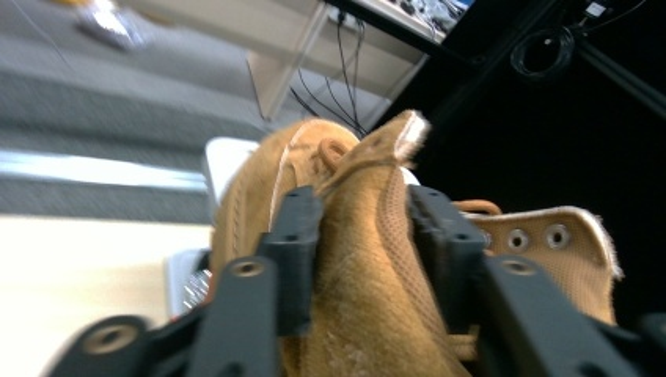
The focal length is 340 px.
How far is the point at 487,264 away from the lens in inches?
2.78

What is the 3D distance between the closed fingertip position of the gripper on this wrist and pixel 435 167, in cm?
131.2

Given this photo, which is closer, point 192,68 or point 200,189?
point 200,189

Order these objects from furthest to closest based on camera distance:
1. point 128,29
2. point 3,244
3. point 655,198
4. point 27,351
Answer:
point 128,29, point 655,198, point 3,244, point 27,351

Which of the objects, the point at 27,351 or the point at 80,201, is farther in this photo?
the point at 80,201

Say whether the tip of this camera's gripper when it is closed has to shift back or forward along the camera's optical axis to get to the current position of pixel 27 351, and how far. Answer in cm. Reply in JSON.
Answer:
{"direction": "forward", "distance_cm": 15.2}

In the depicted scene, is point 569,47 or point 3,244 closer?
point 3,244

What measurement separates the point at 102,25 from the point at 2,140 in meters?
0.759

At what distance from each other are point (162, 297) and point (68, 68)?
139.5cm

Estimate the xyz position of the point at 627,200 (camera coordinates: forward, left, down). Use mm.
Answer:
(952, -830, 32)

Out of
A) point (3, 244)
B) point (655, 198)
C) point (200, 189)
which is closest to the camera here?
point (3, 244)

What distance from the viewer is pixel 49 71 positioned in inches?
48.93

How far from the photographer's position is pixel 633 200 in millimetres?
941

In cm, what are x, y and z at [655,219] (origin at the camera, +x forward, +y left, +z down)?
(91.2, -87.0, 8.1)

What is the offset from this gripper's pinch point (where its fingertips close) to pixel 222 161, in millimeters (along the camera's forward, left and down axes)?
(151, 95, -29)

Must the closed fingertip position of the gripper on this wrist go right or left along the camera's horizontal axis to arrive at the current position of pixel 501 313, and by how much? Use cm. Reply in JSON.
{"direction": "right", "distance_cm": 2.1}

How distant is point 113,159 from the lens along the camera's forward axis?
1147 mm

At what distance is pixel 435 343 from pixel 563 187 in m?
1.211

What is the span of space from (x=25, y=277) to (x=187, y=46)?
179.0 cm

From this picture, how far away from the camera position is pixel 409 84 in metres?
1.332

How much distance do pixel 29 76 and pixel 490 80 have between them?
160.1 centimetres

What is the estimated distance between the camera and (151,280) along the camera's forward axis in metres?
0.345

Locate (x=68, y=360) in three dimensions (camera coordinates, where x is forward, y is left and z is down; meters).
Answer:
(0.051, 0.040, 0.026)

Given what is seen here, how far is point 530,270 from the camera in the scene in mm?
68

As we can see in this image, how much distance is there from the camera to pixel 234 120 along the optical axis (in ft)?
5.242

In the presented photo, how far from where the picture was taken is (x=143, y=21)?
1.741 m

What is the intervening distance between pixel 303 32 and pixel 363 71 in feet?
1.127
